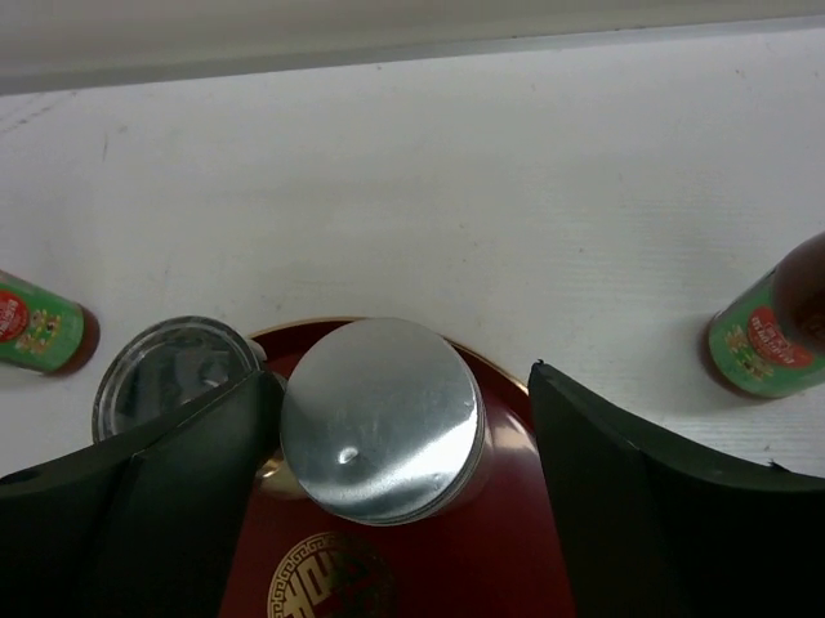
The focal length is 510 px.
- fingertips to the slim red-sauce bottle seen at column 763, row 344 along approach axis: 4.6 centimeters.
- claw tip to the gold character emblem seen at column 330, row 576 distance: 17.3 centimeters.
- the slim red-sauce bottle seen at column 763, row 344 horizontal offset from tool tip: 15.5 centimeters right.
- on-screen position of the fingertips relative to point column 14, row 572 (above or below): Above.
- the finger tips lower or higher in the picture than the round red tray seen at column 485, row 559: Higher.
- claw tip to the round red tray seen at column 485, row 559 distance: 15.8 centimeters.
